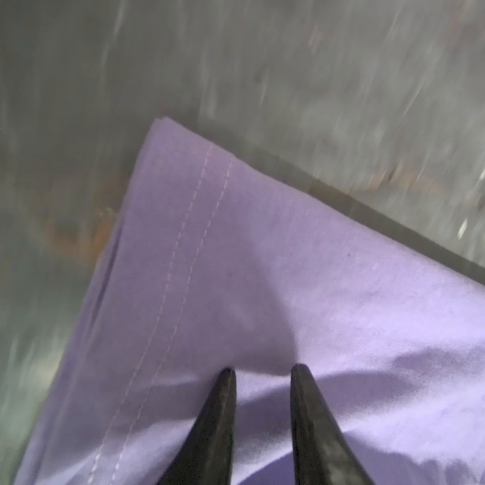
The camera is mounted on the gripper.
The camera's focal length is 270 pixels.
To point my fingers straight at the fabric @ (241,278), up or down in my image?
A: down
B: up
B
